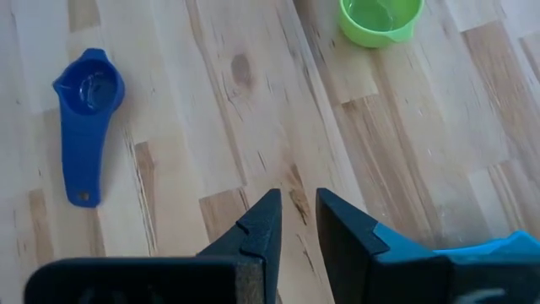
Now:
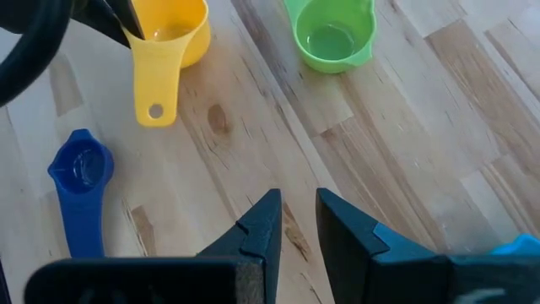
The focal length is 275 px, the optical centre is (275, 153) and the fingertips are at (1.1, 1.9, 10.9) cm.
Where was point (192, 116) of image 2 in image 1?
[215, 62]
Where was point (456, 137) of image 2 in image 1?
[472, 133]
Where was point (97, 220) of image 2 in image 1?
[98, 148]
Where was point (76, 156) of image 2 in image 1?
[86, 76]
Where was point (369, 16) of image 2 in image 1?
out of view
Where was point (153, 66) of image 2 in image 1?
out of view
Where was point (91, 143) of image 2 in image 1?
[105, 65]
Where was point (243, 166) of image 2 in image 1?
[259, 122]
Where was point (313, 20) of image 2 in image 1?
out of view
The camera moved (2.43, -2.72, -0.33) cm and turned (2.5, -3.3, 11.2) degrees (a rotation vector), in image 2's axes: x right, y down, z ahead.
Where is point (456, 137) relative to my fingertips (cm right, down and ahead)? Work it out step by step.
Match in image 1: (472, 133)
Lens distortion: small
With the camera's turn undone = (472, 133) rotated by (-2.5, 3.3, -11.2) degrees = (489, 103)
Parallax in y = 103 − 137 = -34 px
Pixels from centre = 103 − 153 = -50 px
Depth = (focal length × move down − pixels from centre × move ahead) ÷ parallax = (275 × (-2.72) − (-50) × (-0.33)) ÷ (-34) = (-748 − 16.5) ÷ (-34) = -764.5 ÷ (-34) = 22.5 cm
Right of the camera ≈ 15.0 cm
Down from the camera ≈ -1.3 cm
Offset = (right, down, depth) − fingertips = (15.0, -1.3, 22.5) − (1.1, 1.9, 10.9) = (13.9, -3.2, 11.6) cm
Between the fingers? no
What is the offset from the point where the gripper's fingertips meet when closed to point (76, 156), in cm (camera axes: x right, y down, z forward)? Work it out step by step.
Match in image 1: (86, 76)
Lens distortion: small
With the camera's turn undone = (86, 76) rotated by (-2.5, 3.3, -11.2) degrees = (100, 126)
Parallax in y = 126 − 156 = -30 px
Pixels from centre = 126 − 153 = -27 px
Depth = (focal length × move down − pixels from centre × move ahead) ÷ parallax = (275 × (-2.72) − (-27) × (-0.33)) ÷ (-30) = (-748 − 8.91) ÷ (-30) = -756.91 ÷ (-30) = 25.2 cm
Right of the camera ≈ -18.5 cm
Down from the camera ≈ 0.3 cm
Offset = (right, down, depth) − fingertips = (-18.5, 0.3, 25.2) − (1.1, 1.9, 10.9) = (-19.6, -1.6, 14.3) cm
Between the fingers? no
